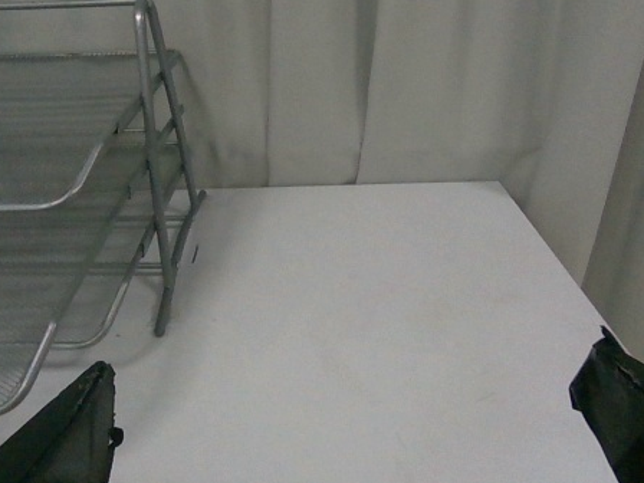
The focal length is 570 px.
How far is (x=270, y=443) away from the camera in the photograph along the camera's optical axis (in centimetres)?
40.4

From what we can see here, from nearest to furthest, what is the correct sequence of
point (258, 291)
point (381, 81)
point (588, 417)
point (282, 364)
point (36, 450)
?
point (36, 450)
point (588, 417)
point (282, 364)
point (258, 291)
point (381, 81)

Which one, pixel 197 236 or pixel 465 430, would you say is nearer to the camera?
pixel 465 430

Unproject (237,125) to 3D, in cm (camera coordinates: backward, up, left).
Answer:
(-68.6, 14.0, 10.2)

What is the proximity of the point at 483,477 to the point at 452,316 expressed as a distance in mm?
169

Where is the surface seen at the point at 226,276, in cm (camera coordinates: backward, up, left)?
(-57.3, -3.5, 9.7)

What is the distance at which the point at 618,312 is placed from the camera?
779 millimetres

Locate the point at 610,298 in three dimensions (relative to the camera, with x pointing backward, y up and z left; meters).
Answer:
(-0.789, -0.076, -0.382)

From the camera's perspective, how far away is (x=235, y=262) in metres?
0.593

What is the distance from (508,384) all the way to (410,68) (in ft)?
1.228

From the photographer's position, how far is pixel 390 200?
0.713 metres

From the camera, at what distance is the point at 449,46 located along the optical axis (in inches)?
25.80

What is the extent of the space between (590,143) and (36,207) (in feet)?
1.897

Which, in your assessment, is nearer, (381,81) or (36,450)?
(36,450)

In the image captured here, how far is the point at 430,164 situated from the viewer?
73.9 centimetres

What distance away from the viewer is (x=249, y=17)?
61.9 cm

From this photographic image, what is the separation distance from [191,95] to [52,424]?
2.043 ft

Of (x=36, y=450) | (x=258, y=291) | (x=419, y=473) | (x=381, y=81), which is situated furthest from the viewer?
(x=381, y=81)

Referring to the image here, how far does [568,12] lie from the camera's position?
637 millimetres

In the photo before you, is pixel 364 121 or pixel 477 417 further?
pixel 364 121

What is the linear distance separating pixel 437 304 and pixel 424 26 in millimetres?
311

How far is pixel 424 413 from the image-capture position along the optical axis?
431mm

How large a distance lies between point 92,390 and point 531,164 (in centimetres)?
73.1
